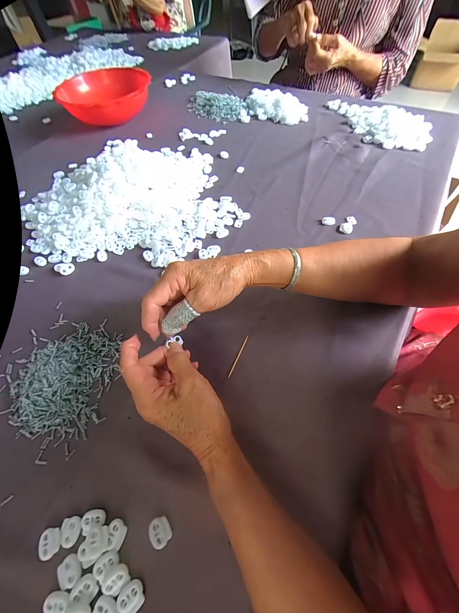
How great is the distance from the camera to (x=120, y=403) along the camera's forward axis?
0.293m

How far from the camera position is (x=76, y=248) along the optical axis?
41.8 centimetres

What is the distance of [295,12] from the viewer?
23.35 inches

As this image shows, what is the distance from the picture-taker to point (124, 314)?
0.356 m

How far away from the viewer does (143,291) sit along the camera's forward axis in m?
0.373

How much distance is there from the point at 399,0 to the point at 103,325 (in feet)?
3.609

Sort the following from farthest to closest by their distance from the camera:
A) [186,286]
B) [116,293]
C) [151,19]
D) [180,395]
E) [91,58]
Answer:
[151,19] > [91,58] > [116,293] > [186,286] > [180,395]

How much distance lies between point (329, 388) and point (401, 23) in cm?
103.6

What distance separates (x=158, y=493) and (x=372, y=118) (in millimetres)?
833

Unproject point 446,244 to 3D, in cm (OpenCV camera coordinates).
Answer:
(23.3, -6.7, 26.1)

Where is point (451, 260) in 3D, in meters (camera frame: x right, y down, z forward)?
(0.234, -0.048, 0.256)

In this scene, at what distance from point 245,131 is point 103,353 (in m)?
0.608

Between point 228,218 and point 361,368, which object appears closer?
point 361,368

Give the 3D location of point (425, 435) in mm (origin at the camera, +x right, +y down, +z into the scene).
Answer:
(144, 95, 179)

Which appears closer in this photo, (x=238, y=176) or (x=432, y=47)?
(x=238, y=176)

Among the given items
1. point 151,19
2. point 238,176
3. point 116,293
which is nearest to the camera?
point 116,293

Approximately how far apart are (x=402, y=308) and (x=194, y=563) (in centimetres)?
36.8

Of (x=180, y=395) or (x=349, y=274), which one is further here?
(x=349, y=274)

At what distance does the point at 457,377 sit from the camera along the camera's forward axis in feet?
0.578

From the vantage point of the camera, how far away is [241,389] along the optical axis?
295mm

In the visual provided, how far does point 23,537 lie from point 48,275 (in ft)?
1.101

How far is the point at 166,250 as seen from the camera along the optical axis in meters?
0.406

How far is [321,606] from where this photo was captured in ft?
0.541
